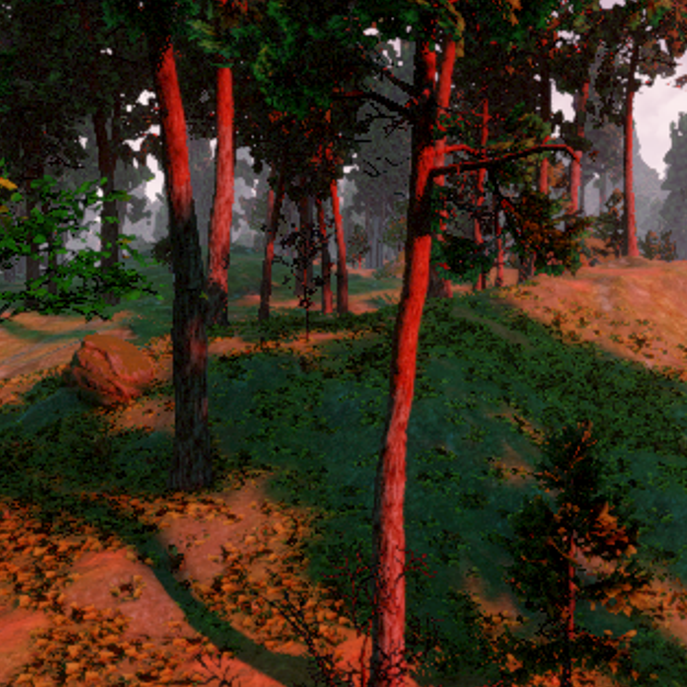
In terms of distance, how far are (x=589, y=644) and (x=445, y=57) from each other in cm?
3331

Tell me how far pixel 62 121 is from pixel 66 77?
1077 centimetres

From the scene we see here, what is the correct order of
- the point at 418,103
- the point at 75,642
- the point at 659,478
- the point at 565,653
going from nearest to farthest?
the point at 418,103
the point at 565,653
the point at 75,642
the point at 659,478

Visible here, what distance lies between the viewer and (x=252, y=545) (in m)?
19.9

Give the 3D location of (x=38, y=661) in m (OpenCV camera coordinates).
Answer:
(-5.75, 6.04, 15.23)

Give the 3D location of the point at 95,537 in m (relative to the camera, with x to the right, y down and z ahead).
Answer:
(-6.25, 4.87, 19.84)

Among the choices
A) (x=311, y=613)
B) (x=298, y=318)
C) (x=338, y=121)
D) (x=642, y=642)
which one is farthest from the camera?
(x=338, y=121)

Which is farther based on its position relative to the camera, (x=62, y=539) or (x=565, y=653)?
(x=62, y=539)

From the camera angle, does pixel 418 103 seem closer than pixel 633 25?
Yes

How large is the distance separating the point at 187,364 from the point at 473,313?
17361 mm

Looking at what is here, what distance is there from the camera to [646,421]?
94.7 feet

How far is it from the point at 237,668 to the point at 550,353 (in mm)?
21404

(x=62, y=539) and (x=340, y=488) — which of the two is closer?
(x=62, y=539)

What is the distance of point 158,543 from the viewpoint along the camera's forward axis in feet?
63.8

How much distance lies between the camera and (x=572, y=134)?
5475 cm

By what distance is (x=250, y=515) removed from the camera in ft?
68.9

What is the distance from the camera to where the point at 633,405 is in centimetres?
2999

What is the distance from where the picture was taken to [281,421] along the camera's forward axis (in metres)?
25.0

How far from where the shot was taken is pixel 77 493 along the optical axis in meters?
23.1

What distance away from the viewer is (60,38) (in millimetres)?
52510

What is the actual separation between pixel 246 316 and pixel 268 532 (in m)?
29.0

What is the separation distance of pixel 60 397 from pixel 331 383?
1098 centimetres

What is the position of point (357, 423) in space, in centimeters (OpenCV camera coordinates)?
(64, 257, 2419)
